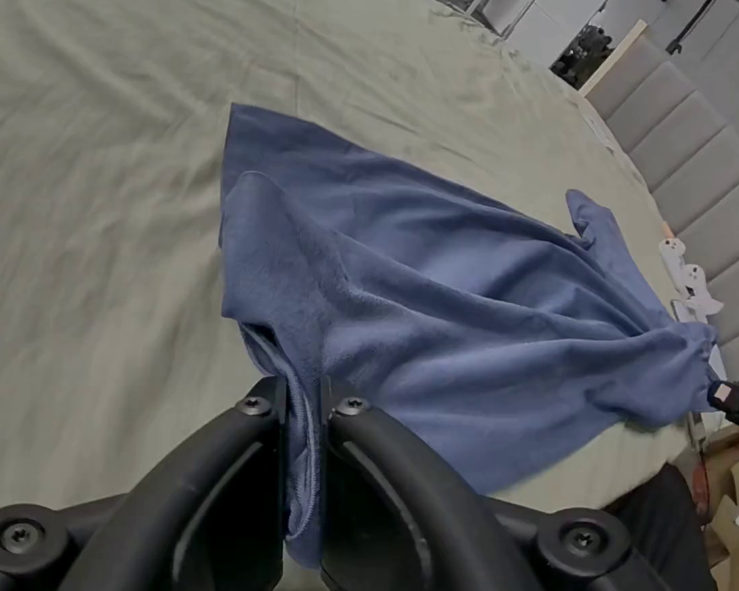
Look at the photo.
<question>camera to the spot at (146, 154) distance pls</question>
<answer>19.8 cm.</answer>
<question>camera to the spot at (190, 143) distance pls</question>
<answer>21.9 cm.</answer>
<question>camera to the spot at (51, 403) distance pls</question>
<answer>12.4 cm.</answer>
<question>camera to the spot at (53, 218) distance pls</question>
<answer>15.1 cm.</answer>
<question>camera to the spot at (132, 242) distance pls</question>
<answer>17.4 cm.</answer>
